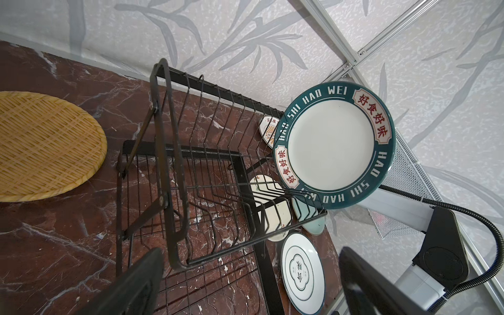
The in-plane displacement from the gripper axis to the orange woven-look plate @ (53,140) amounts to 13.3 inches to the left and 1.0 inches down.
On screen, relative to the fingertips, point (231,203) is higher.
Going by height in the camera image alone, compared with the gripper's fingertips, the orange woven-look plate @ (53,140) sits higher.
